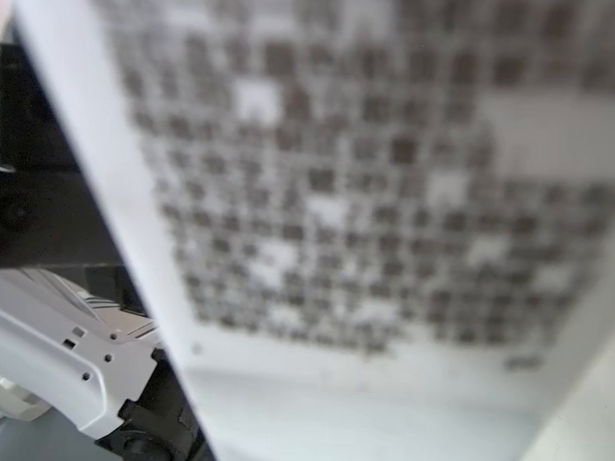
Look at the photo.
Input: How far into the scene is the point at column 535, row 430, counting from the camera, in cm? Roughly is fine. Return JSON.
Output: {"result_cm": 5}
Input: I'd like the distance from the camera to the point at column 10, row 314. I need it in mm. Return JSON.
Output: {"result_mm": 312}
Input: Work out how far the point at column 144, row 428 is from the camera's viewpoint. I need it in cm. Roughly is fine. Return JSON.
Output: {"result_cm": 32}
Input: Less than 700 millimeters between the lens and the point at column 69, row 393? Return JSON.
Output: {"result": true}
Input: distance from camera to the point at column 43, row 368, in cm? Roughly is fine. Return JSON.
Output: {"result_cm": 32}
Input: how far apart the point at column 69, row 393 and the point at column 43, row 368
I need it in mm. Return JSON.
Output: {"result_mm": 27}
